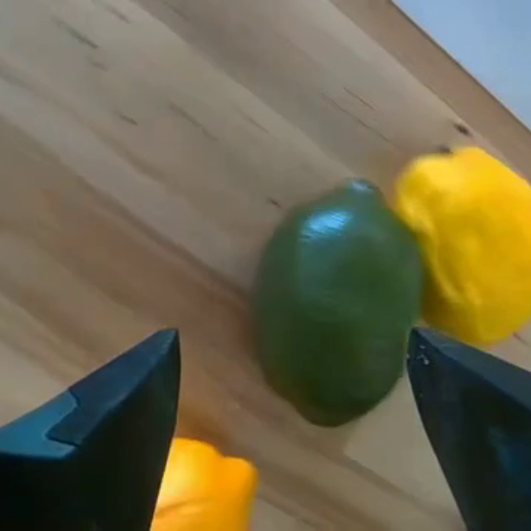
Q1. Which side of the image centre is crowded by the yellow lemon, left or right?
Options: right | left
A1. right

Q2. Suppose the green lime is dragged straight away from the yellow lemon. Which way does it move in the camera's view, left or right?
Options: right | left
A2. left

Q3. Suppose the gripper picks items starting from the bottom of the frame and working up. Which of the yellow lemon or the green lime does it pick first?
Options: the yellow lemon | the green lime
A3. the green lime

